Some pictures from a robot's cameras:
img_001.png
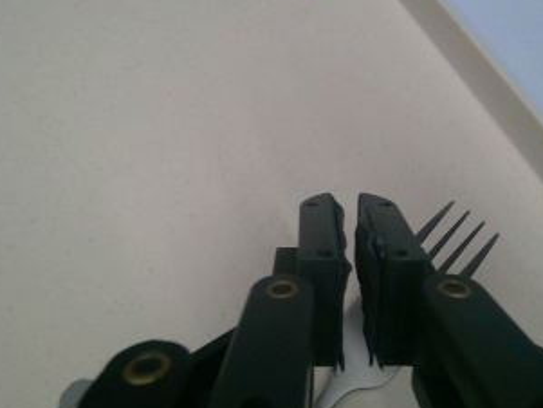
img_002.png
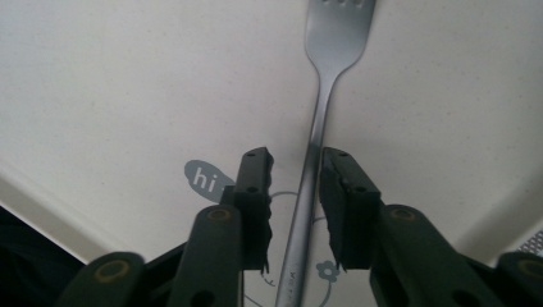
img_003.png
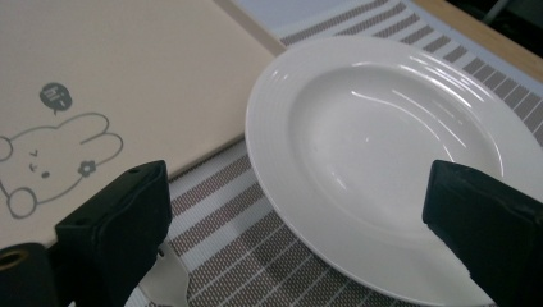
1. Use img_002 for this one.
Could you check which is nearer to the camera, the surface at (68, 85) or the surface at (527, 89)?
Looks like the surface at (527, 89).
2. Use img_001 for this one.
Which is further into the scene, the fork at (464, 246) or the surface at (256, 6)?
The surface at (256, 6), it's more distant.
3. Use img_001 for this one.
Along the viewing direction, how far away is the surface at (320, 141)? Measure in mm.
I'd estimate 156 mm.
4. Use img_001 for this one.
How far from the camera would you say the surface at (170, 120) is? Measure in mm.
Looks like 163 mm.
